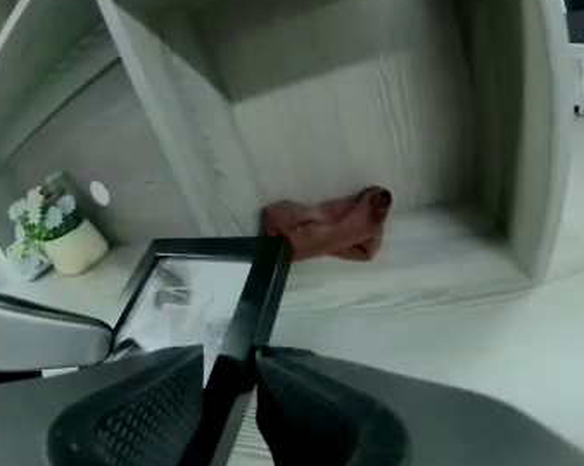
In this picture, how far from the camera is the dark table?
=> The camera can't see the dark table from here.
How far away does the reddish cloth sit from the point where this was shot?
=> 27.7 centimetres
